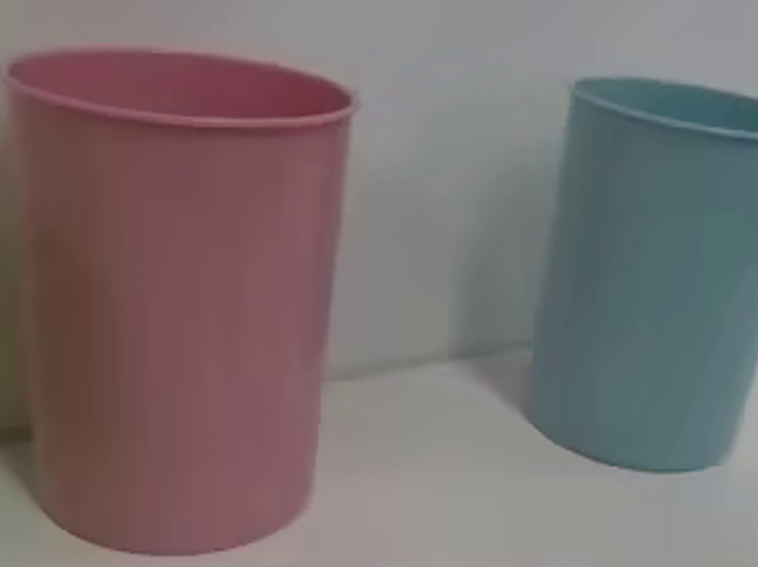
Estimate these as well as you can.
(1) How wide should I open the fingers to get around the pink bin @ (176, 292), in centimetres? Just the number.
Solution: 14.3
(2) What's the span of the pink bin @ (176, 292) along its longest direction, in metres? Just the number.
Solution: 0.266
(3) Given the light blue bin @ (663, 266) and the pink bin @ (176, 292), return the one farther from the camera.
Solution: light blue bin
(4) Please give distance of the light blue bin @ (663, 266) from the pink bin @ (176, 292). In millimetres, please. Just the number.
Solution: 289
